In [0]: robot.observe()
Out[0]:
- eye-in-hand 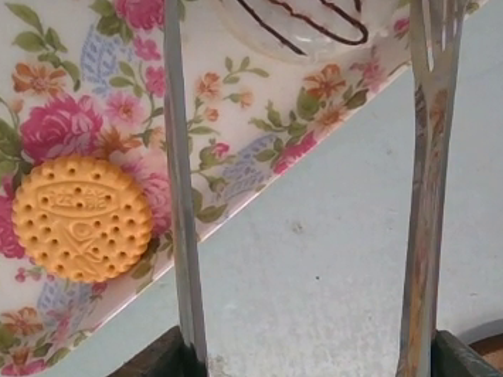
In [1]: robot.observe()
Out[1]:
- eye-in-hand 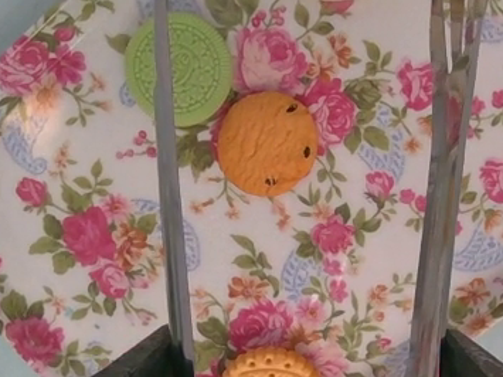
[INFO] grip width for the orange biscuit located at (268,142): 43 mm.
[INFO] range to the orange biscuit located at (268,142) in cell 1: 251 mm.
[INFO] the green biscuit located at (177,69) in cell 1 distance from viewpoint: 246 mm.
